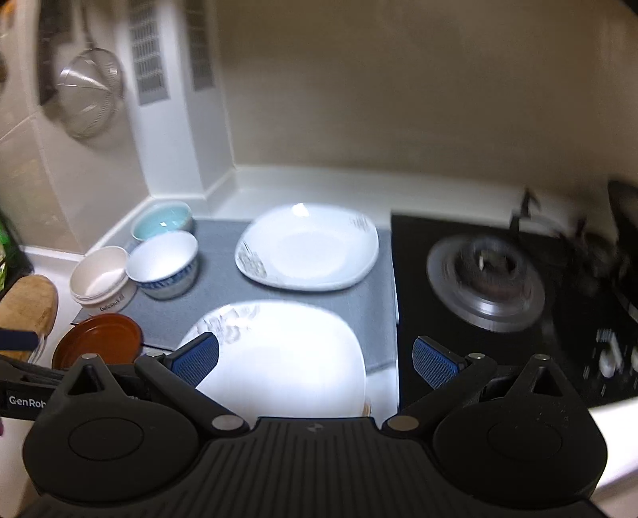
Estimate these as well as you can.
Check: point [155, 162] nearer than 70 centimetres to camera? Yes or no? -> yes
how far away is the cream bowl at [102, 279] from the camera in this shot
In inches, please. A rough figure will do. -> around 17 inches
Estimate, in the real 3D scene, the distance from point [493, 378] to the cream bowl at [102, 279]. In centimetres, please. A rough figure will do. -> around 55 centimetres
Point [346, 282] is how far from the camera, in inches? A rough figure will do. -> around 15 inches
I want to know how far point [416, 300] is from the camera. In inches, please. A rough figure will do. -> around 15 inches
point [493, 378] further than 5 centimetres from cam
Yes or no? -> yes
